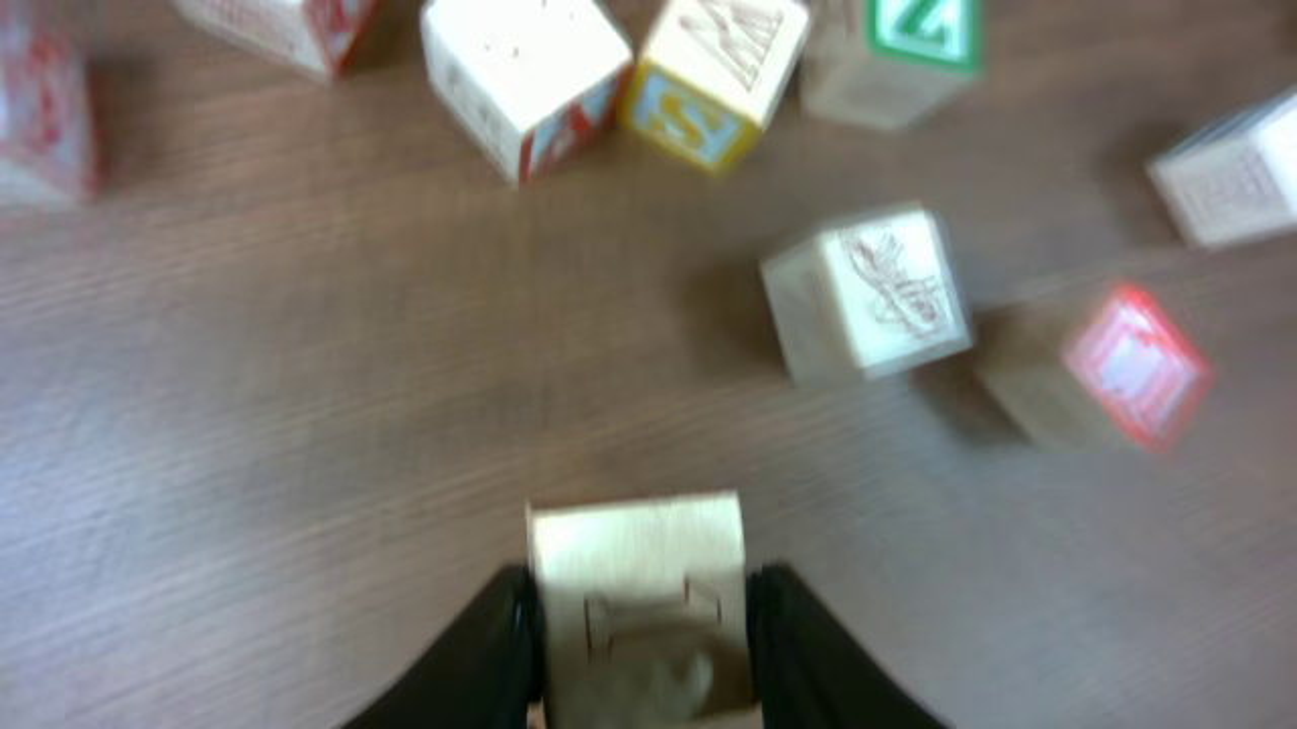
Prompt: Planning a pinch grasp: is the pale cube at (866,304) narrower than the 21 millimetres finger gap?
Response: No

